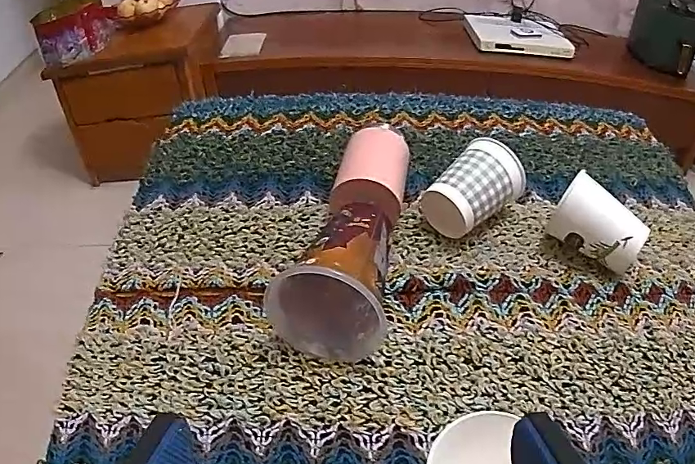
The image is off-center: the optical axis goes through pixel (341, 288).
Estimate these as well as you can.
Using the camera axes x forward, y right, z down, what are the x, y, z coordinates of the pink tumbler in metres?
[0.446, 0.023, -0.113]
